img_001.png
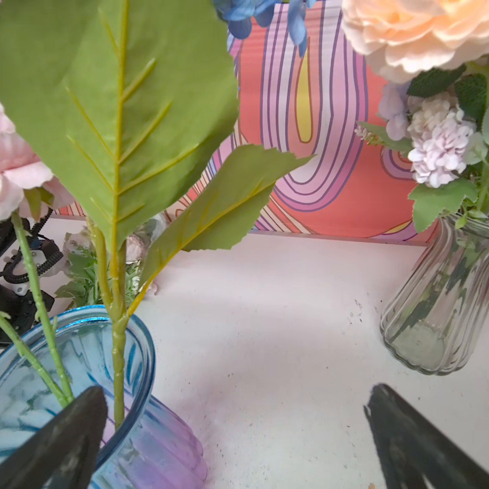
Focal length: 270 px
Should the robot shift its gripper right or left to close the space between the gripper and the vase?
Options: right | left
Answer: right
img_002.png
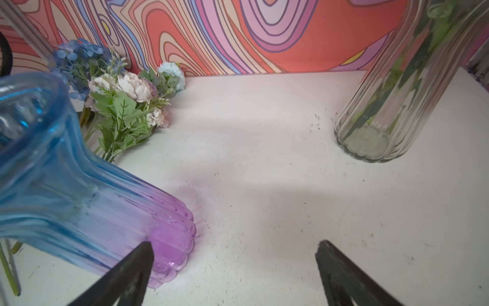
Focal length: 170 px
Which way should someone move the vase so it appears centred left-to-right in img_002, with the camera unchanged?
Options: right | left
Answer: left
